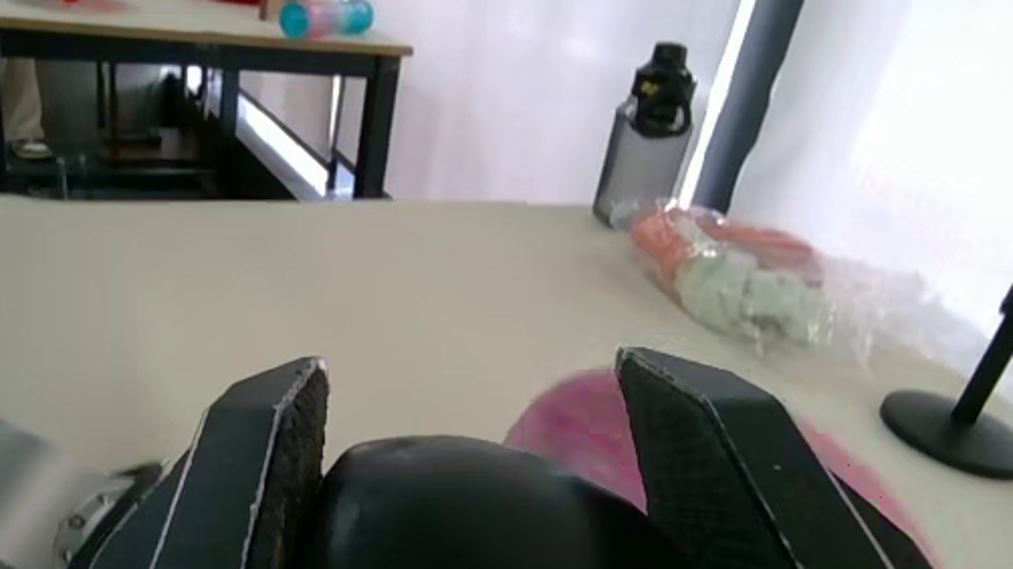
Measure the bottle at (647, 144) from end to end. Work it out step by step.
Actual size ≈ 17.8 cm
Opposite edges: (634, 200), (673, 43)
Size in the image = √((673 − 634)² + (200 − 43)²) = 162 px
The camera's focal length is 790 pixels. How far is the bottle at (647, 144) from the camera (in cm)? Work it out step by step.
Distance = focal length × actual size / size in the image = 790 × 17.8 / 162 = 86.8 cm
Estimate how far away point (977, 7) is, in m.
0.808
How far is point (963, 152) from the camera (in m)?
0.824
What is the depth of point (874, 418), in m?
0.622
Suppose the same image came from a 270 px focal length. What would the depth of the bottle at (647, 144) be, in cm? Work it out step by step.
Distance = focal length × actual size / size in the image = 270 × 17.8 / 162 = 29.7 cm
